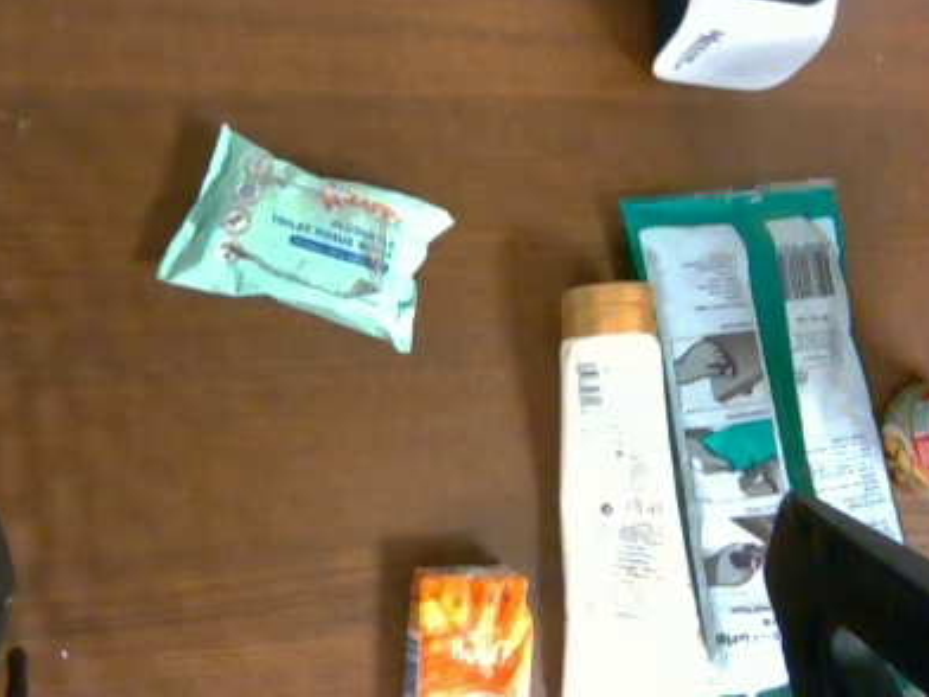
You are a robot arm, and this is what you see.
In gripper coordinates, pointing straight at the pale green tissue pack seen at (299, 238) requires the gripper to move down.
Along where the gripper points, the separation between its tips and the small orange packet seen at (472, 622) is 7.0 in.
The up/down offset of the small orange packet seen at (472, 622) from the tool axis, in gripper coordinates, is 9.2 in down.
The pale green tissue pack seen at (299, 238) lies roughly 11.0 in from the fingertips.
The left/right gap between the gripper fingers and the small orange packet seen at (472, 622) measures 1.4 in to the right.
